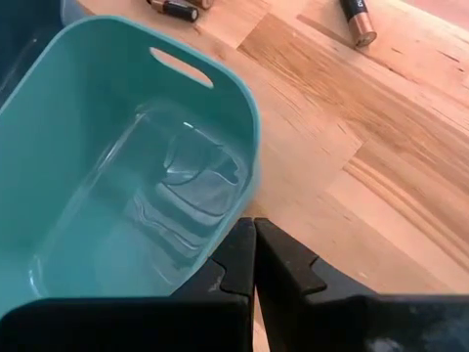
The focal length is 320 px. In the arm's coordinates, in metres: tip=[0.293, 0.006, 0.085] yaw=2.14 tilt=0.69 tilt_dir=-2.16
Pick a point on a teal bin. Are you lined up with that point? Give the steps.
Teal bin: at (89, 205)
Going straight down, the gripper lands at: (292, 245)
Offset right in the image ≈ -0.152 m
Offset up in the image ≈ 0.031 m
Image right, in the arm's axes = (cos(yaw), sin(yaw)) = (cos(2.14), sin(2.14)) = (-0.539, 0.842)
Image up, in the arm's axes = (-sin(yaw), cos(yaw)) = (-0.842, -0.539)
Move = offset right × image right + offset up × image up = -0.152 × (-0.539, 0.842) + 0.031 × (-0.842, -0.539) = (0.056, -0.145) m
New position = tip + move = (0.293, 0.006) + (0.056, -0.145) = (0.349, -0.139) m
Distance to move = √(0.056² + (-0.145)²) = 0.155 m
Lined up (within 0.02 m)? 0.155 ≥ 0.02, so no
